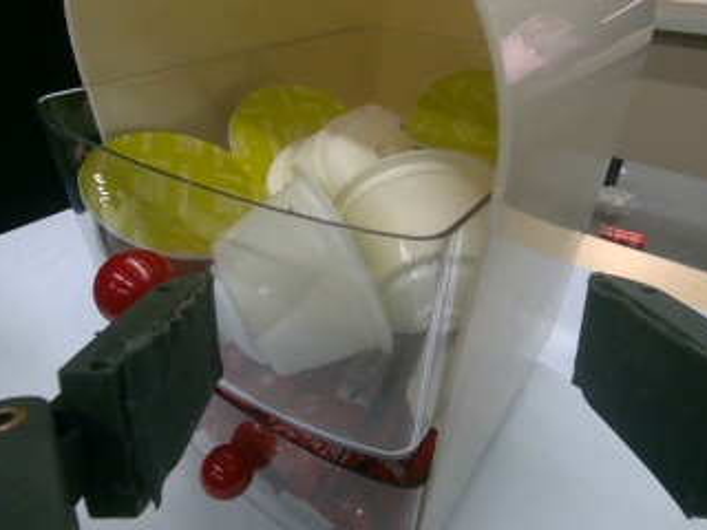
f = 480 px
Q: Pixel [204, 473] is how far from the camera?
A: about 15.2 centimeters
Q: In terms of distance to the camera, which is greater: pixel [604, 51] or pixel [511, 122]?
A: pixel [604, 51]
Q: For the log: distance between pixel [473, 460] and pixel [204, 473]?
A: about 10.0 centimeters
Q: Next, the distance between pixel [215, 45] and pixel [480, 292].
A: about 14.3 centimeters
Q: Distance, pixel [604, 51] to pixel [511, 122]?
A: about 6.8 centimeters
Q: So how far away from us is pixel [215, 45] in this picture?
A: about 17.0 centimeters
